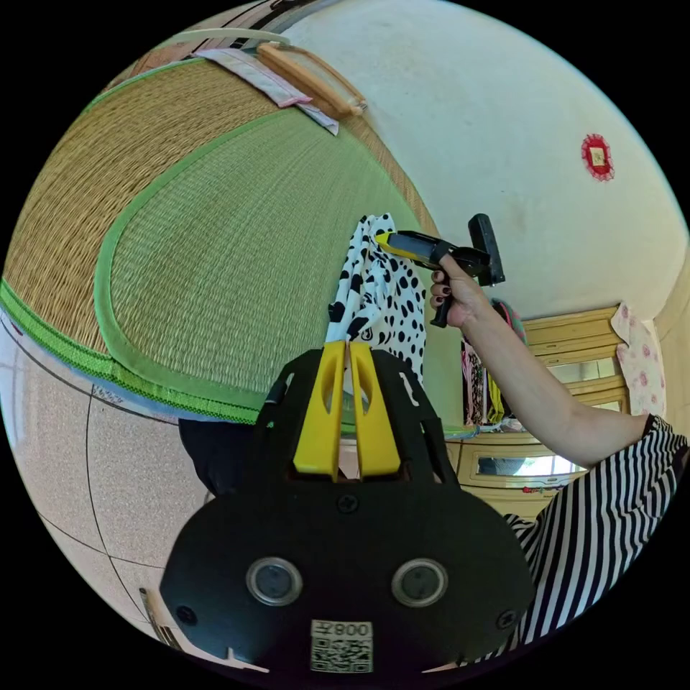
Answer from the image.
closer to camera (the spot at pixel (302,254) vs the spot at pixel (233,211)): The spot at pixel (233,211)
distance camera to the spot at pixel (231,283): 23.1 centimeters
the spot at pixel (279,223) camera distance: 29.9 centimeters
